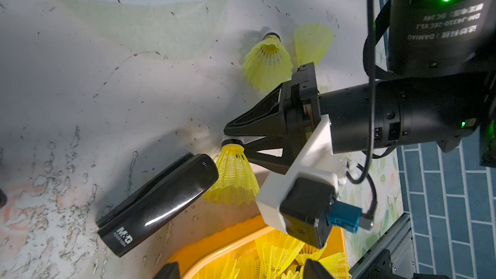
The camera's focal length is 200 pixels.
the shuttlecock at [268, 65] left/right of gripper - Right
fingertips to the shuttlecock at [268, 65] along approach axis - 229 millimetres
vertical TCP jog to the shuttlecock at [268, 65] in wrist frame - 62 millimetres up
